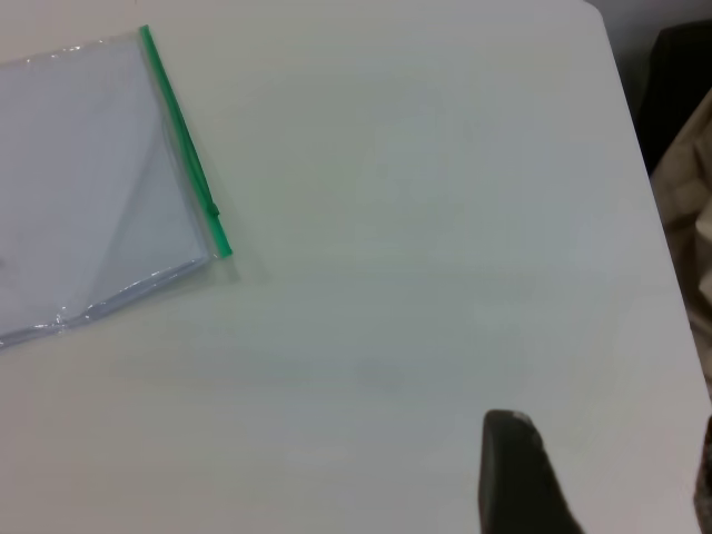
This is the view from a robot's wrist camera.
(1) Give me the depth of point (246, 418). Report lengths in cm. Tell me briefly.
Solution: About 47.8 centimeters.
(2) Is point (442, 338) less than 30 centimeters from the camera?
Solution: no
(3) Distance between point (204, 339) and point (246, 418) please
Report lengths in cm. Tell me briefly.
Solution: 7.2 centimeters or so.
(4) What depth does the camera see point (500, 288) at (cm)? Tell me briefly.
Solution: Close to 53.8 centimeters.
(5) How far are point (442, 338) and point (121, 450) from each other (cm)? Tell me briefly.
Solution: 24.1 centimeters or so.
(6) Report the depth value at point (121, 450). Report lengths in cm. Tell me briefly.
Solution: 46.5 centimeters or so.
(7) Find the distance between point (633, 185) and point (36, 433). Report lengths in cm. Tell me briefly.
Solution: Around 51.6 centimeters.
(8) Which is nearer to us in this shot, point (633, 185) or point (36, 433)? Tell me briefly.
Solution: Point (36, 433) is closer to the camera.
